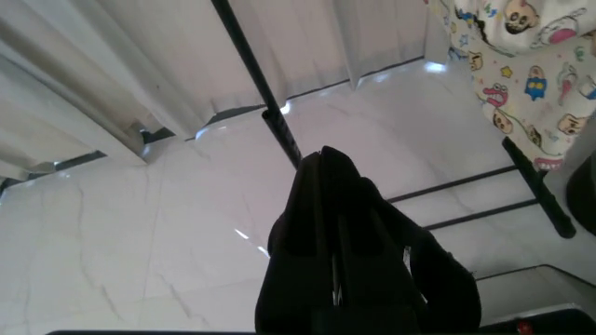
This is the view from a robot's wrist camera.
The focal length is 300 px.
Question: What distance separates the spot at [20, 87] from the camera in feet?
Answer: It's about 3.9 ft away.

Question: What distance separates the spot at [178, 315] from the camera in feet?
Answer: It's about 4.0 ft away.

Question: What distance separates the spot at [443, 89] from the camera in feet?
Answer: It's about 4.5 ft away.

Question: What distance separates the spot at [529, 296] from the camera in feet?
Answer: It's about 2.3 ft away.

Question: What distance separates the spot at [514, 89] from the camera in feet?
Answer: It's about 1.7 ft away.

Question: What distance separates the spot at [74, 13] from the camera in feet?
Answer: It's about 3.4 ft away.

